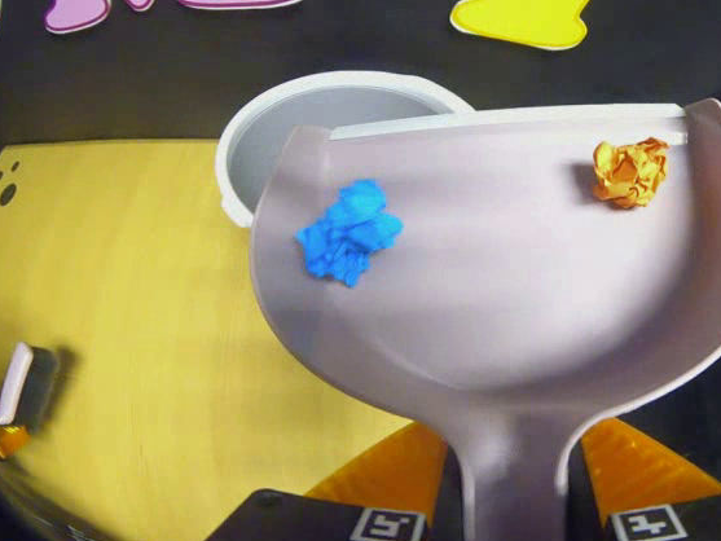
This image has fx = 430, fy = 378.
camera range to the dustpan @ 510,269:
17 cm
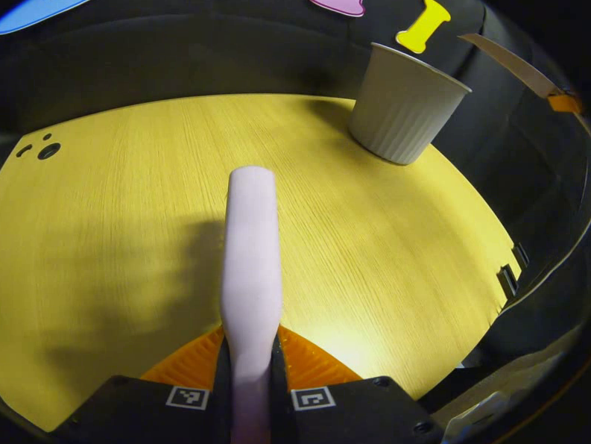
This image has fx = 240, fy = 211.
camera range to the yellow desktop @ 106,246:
20 cm
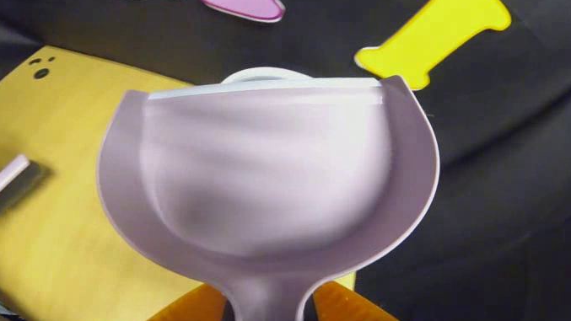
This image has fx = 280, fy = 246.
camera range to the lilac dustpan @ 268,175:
18 cm
